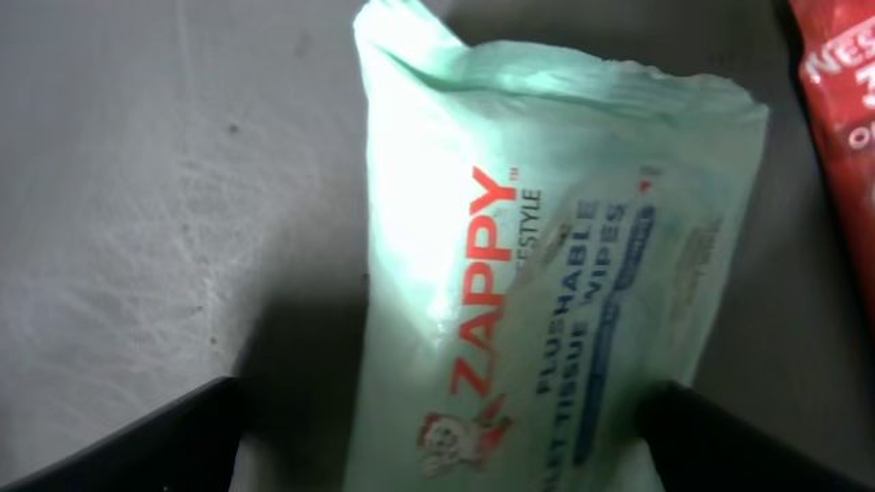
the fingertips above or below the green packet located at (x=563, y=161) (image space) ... Below.
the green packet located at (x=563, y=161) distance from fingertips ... 57 mm.
